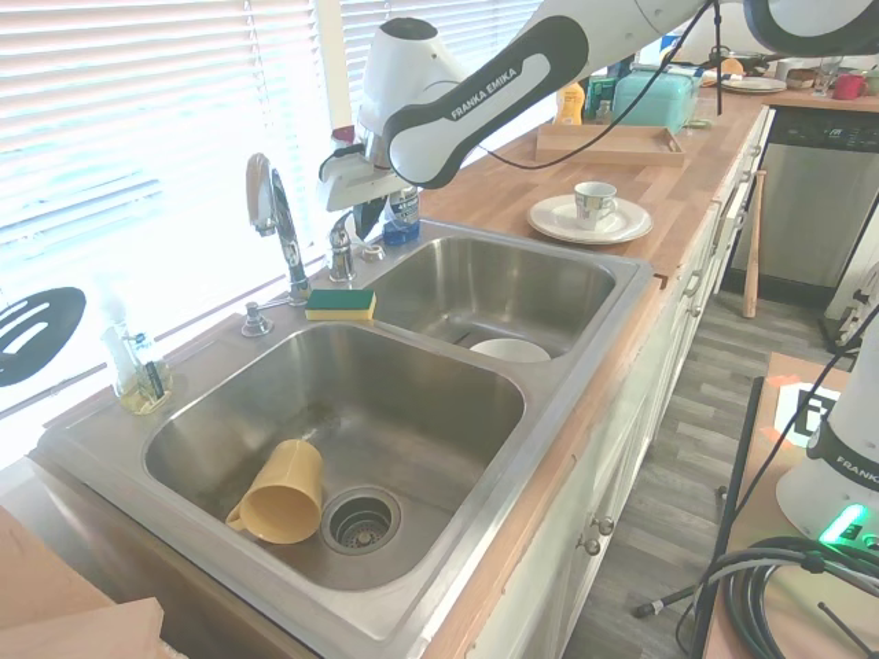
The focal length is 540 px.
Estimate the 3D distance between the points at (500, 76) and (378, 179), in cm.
29.6
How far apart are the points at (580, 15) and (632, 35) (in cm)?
5.6
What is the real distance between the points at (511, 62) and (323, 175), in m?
0.309
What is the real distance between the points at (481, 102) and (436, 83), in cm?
13.2
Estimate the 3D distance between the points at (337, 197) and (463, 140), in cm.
24.1
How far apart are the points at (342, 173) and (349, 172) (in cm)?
1.1
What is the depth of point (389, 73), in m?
0.654
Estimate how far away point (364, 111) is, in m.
0.711
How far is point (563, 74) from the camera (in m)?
0.530
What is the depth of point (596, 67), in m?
0.545
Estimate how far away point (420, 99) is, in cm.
62.6
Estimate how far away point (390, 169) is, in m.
0.776
